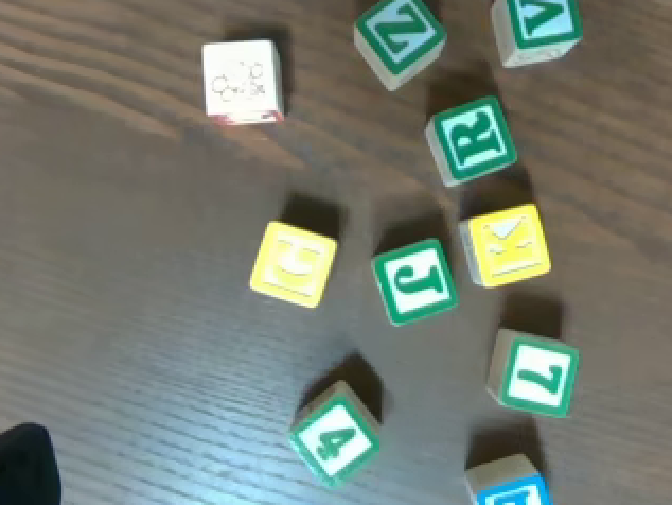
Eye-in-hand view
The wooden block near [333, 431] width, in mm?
The wooden block near [333, 431]: about 34 mm.
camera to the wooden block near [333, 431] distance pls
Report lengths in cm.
The wooden block near [333, 431] sits about 28.7 cm away.
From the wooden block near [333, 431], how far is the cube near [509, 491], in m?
About 0.078 m, straight-line.
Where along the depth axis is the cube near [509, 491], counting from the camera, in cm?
Looks like 28.9 cm.
